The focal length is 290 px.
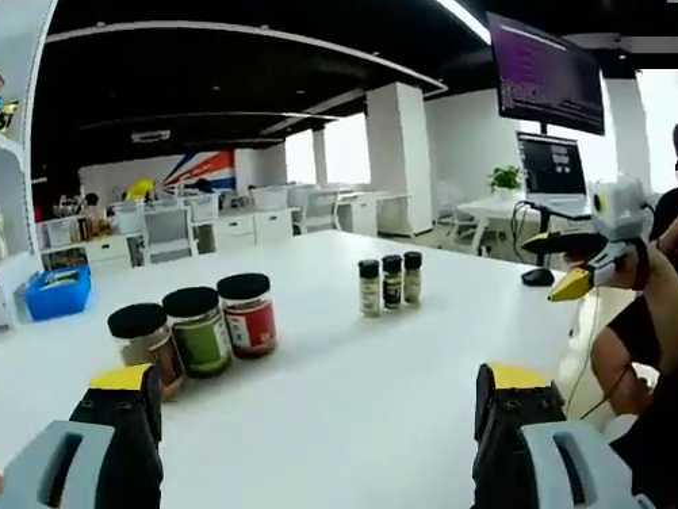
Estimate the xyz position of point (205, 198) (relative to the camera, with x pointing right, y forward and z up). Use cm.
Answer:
(-115.8, 225.5, 47.6)

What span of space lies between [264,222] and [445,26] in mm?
3117

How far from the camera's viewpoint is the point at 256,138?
600.3 centimetres

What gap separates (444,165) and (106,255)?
5.301m

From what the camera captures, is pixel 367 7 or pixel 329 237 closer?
pixel 329 237

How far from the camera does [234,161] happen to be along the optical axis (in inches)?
236.69

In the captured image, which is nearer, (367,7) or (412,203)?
(367,7)

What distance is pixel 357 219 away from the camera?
3.335 m

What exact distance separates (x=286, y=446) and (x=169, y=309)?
0.756 feet

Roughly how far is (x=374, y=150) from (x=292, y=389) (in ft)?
15.424

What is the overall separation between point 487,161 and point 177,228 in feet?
15.355

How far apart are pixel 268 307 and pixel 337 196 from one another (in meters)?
2.763

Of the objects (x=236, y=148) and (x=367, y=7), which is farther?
(x=236, y=148)

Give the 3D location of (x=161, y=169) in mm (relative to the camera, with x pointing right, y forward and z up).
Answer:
(-4321, 5808, 2016)

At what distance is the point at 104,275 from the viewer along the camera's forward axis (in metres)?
0.830

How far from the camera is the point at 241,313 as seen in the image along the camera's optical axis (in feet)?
1.290

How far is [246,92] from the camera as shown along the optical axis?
13.357 ft

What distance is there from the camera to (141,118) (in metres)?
3.677

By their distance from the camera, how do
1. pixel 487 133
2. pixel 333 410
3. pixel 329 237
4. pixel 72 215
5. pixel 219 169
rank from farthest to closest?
pixel 219 169 > pixel 487 133 > pixel 72 215 > pixel 329 237 > pixel 333 410

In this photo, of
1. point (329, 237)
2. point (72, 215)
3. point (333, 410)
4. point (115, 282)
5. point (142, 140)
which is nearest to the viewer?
point (333, 410)

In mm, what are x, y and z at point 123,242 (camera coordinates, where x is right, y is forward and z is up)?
(-1752, 1862, 60)

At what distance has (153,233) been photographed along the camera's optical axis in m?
2.018

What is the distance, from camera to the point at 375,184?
4746 millimetres
